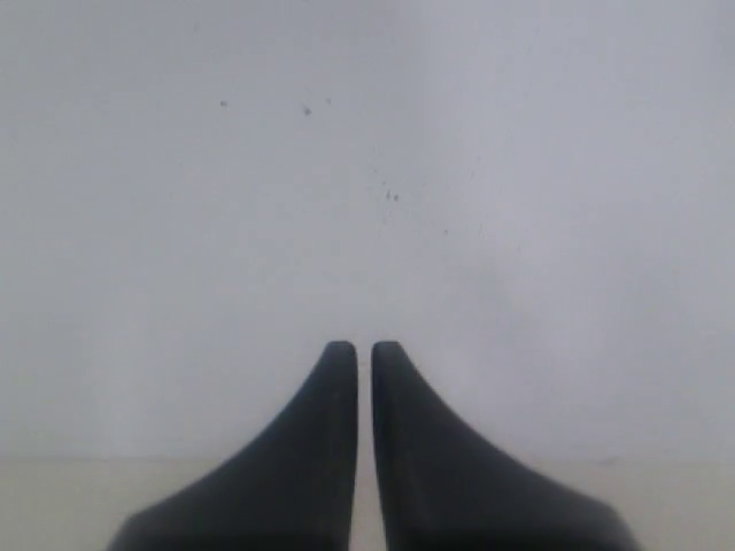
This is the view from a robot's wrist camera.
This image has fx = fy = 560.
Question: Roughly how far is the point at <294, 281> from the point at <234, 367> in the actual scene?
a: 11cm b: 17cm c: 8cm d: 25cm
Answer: a

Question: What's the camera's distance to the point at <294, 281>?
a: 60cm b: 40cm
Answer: a

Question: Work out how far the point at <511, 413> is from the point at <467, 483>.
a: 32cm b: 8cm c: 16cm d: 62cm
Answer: d

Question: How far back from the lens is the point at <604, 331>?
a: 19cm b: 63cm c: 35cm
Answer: b

